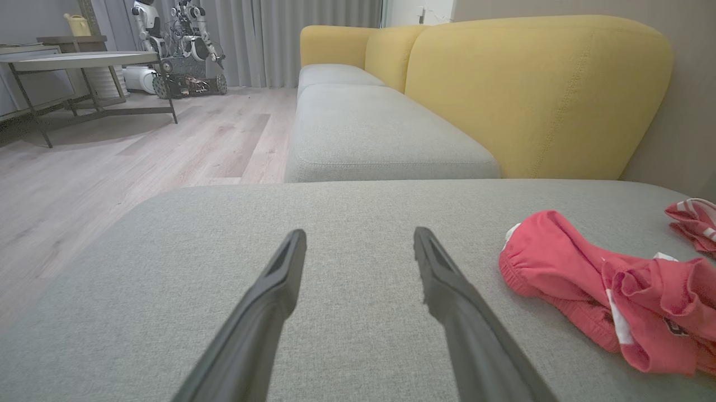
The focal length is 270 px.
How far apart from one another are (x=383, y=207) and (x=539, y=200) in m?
0.26

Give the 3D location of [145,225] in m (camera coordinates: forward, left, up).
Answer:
(0.356, 0.283, -0.017)

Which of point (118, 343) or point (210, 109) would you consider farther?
point (210, 109)

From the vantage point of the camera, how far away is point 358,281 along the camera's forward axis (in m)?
0.27

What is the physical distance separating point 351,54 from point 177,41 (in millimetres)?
1852

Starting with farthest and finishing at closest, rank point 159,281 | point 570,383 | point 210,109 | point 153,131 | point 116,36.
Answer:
point 116,36, point 210,109, point 153,131, point 159,281, point 570,383

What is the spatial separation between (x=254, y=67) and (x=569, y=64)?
11.884 ft

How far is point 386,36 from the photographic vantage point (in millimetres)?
1943

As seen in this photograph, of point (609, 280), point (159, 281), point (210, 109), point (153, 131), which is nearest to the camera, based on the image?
point (609, 280)

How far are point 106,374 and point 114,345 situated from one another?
2.5 cm

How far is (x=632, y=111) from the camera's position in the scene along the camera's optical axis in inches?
24.08

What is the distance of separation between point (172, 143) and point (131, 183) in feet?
1.82

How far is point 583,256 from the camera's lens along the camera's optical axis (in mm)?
254

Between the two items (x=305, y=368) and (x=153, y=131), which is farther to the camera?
(x=153, y=131)

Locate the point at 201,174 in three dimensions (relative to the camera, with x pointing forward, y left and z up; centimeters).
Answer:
(130.5, 75.8, 18.6)

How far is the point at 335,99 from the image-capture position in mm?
1114

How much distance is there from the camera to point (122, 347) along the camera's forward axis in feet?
0.69

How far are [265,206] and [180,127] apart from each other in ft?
6.54

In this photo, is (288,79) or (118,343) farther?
(288,79)

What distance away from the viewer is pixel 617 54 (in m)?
0.55

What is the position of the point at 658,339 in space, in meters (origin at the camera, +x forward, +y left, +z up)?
(0.197, -0.233, -0.099)

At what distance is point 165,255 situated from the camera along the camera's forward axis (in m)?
0.30

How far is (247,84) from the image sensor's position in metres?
3.44
